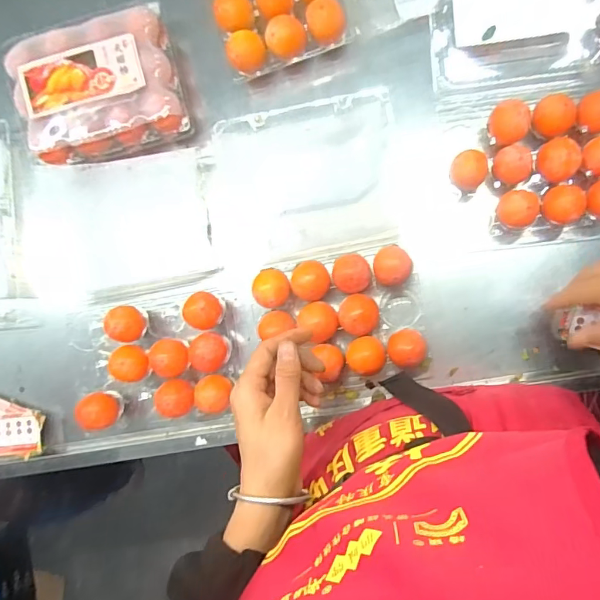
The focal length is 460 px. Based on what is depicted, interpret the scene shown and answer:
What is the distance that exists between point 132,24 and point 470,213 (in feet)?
1.405

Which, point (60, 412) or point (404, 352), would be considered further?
point (60, 412)

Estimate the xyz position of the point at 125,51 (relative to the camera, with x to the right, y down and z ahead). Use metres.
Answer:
(-0.183, -0.267, 0.551)

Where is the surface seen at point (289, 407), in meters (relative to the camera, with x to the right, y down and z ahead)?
(-0.006, 0.088, 0.369)

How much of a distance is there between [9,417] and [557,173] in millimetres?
696

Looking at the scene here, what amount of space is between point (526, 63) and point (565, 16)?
0.192 ft

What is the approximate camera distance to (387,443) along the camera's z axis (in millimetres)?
369

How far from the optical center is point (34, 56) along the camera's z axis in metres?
0.568

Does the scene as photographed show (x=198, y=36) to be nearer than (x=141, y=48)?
No

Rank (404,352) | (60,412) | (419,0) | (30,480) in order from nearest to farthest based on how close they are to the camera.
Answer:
(404,352) < (419,0) < (60,412) < (30,480)

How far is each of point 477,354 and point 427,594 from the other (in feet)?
1.206

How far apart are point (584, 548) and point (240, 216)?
1.585 feet

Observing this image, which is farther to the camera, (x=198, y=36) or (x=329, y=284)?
(x=198, y=36)

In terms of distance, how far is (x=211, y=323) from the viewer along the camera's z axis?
534 millimetres

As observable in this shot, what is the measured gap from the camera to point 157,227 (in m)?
0.578

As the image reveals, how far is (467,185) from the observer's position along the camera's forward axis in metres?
0.478

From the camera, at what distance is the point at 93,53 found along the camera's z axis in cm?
55.7

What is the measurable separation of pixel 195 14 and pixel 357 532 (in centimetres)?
65.5

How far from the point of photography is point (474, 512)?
209 millimetres

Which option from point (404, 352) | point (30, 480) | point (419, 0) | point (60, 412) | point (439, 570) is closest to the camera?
point (439, 570)

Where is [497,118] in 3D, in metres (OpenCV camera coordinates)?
(0.214, -0.194, 0.478)

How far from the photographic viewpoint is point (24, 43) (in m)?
0.573

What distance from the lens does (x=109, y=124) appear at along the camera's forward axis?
0.557m
